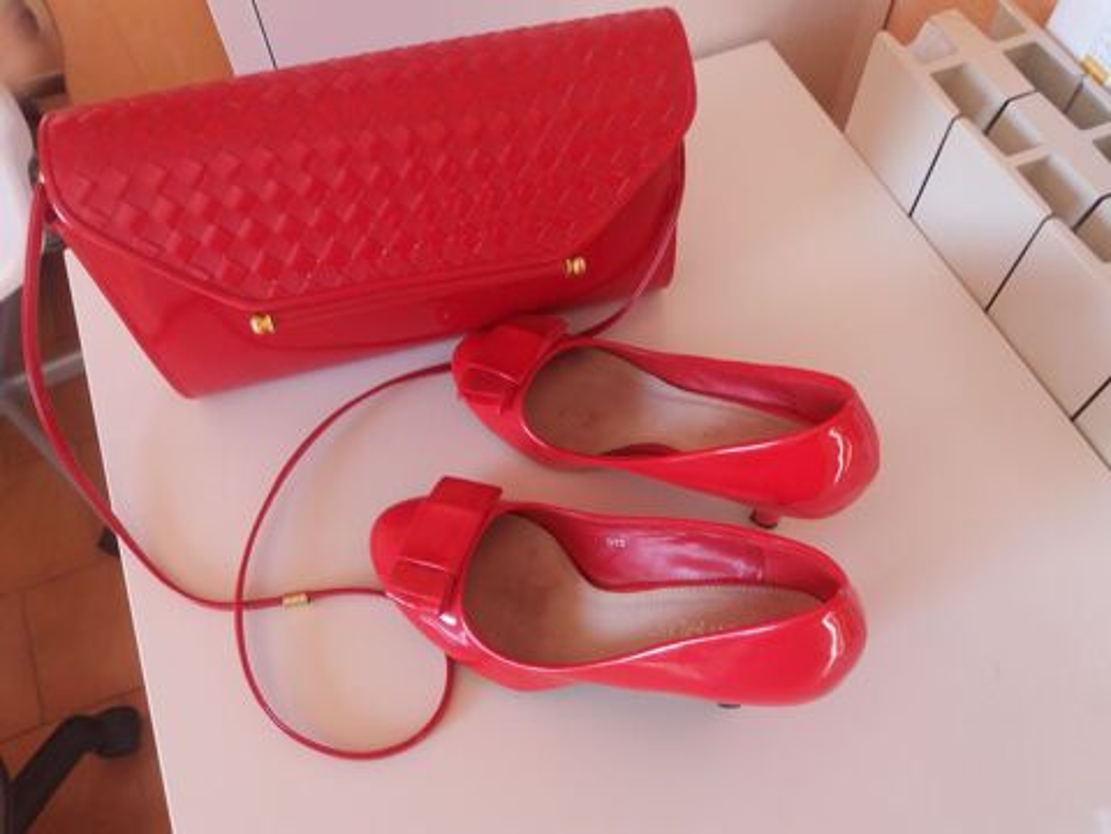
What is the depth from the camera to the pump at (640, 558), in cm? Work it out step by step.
Edges: (369, 555), (864, 642)
True size parallel to the image plane ≈ 20.8 cm
Apparent size = √((864 - 369)² + (642 - 555)²) = 503 px
Focal length ≈ 900 px
Depth = focal length · true size / apparent size = 900 · 20.8 / 503 = 37.2 cm
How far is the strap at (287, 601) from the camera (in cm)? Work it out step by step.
Edges: (24, 242), (673, 242)
True size parallel to the image plane ≈ 29.3 cm
Apparent size = 673 - 24 = 649 px
Depth = focal length · true size / apparent size = 900 · 29.3 / 649 = 40.6 cm
